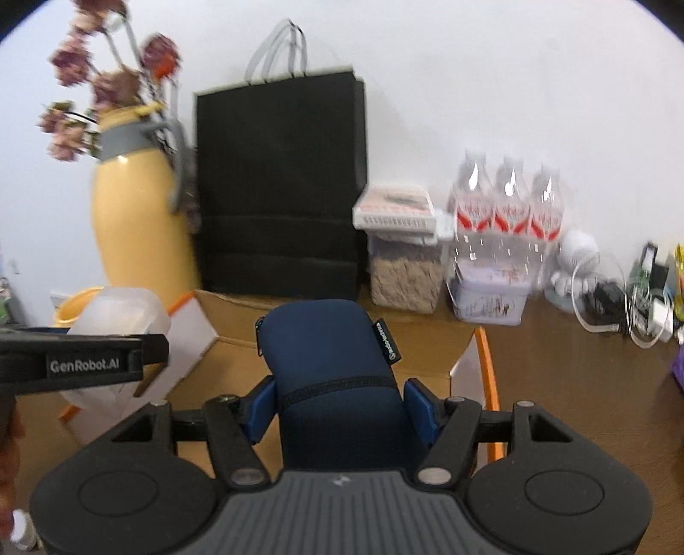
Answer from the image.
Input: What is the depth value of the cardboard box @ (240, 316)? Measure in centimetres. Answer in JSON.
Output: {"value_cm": 35.5}
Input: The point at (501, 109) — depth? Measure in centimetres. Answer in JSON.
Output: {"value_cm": 37.6}
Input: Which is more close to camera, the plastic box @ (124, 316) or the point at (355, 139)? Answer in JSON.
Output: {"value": "plastic box @ (124, 316)"}
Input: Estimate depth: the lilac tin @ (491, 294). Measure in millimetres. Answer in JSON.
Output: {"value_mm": 396}
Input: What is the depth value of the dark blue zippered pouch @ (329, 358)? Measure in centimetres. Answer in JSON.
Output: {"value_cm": 14.1}
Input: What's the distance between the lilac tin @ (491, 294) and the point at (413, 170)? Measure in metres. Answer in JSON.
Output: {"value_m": 0.229}
